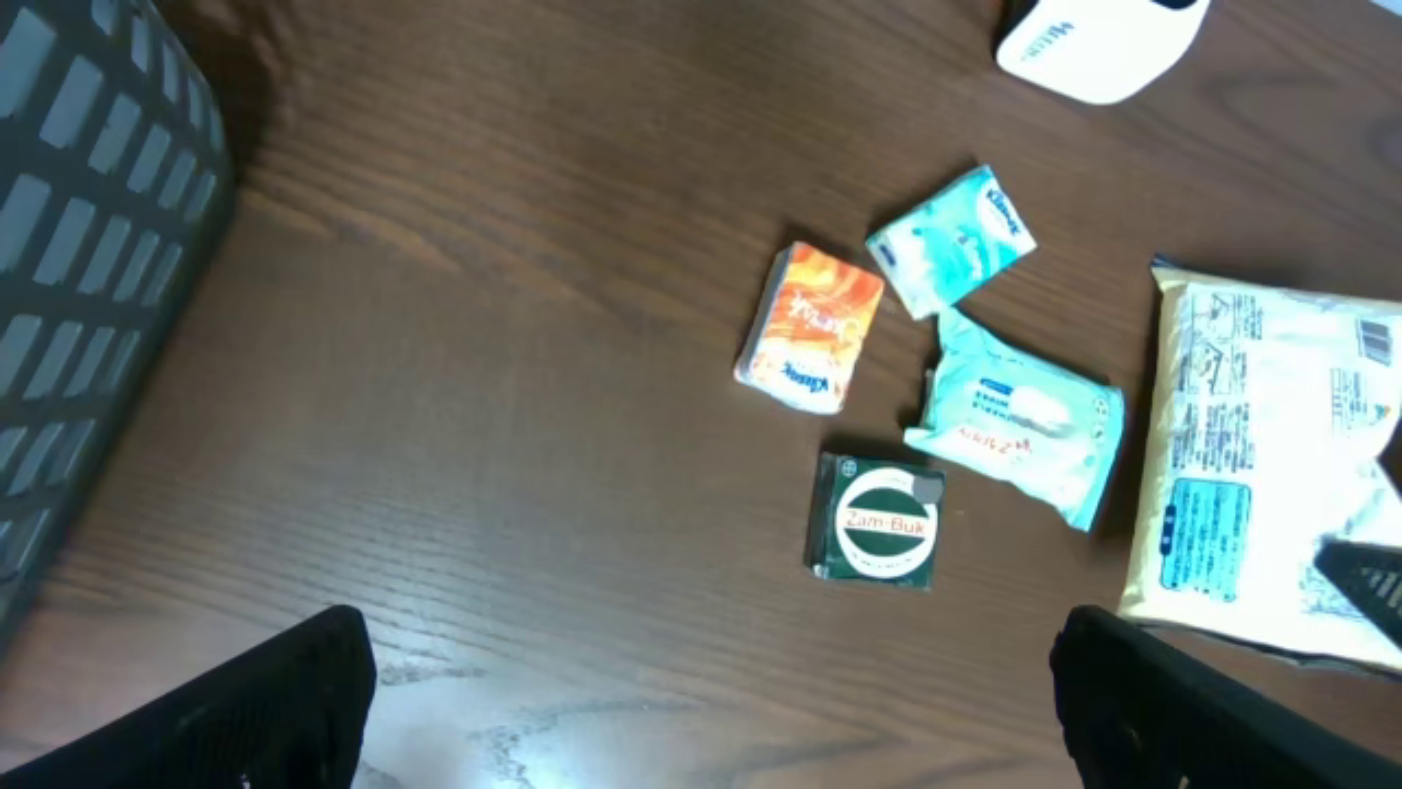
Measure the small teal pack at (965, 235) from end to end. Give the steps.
True size ≈ 7.6 cm
Edge pixels: (892, 283), (1012, 205)
Size in pixels = √((1012 - 892)² + (283 - 205)²) = 143 px
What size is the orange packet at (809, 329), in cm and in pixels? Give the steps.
True size ≈ 7.6 cm
Edge pixels: (782, 403), (836, 259)
Size in pixels = √((836 - 782)² + (403 - 259)²) = 154 px
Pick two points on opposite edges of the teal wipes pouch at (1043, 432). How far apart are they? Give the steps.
True size ≈ 11.1 cm
Edge pixels: (929, 378), (1111, 465)
Size in pixels = √((1111 - 929)² + (465 - 378)²) = 202 px
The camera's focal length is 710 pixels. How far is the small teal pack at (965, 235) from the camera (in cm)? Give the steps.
Distance = focal length × true size / size in pixels = 710 × 7.6 / 143 = 37.7 cm
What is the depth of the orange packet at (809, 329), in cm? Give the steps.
Distance = focal length × true size / size in pixels = 710 × 7.6 / 154 = 35.0 cm
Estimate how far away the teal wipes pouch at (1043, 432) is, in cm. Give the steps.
Distance = focal length × true size / size in pixels = 710 × 11.1 / 202 = 39.0 cm
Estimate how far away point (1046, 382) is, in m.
0.374
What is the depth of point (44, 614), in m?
0.301
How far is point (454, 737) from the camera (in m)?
0.336
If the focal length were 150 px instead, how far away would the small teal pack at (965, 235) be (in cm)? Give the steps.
Distance = focal length × true size / size in pixels = 150 × 7.6 / 143 = 8.0 cm
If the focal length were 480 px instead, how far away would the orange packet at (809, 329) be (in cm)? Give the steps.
Distance = focal length × true size / size in pixels = 480 × 7.6 / 154 = 23.7 cm
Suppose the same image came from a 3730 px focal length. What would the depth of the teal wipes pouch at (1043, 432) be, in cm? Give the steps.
Distance = focal length × true size / size in pixels = 3730 × 11.1 / 202 = 205.0 cm
